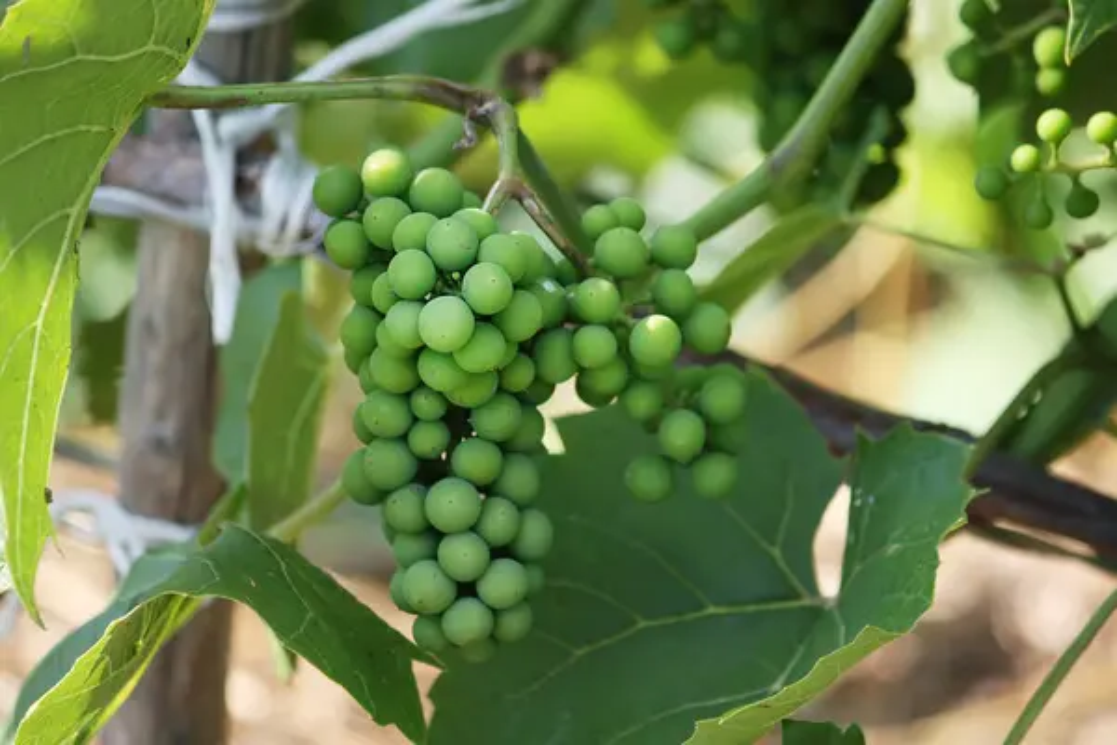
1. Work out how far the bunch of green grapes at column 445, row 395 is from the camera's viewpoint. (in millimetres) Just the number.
509
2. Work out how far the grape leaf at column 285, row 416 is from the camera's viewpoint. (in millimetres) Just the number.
700
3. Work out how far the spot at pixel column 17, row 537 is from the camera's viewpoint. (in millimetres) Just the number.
454
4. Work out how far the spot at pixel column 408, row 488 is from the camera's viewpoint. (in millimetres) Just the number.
518
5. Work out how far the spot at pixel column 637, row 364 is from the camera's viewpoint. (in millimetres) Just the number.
525
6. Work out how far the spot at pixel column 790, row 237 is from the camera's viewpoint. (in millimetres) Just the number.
648
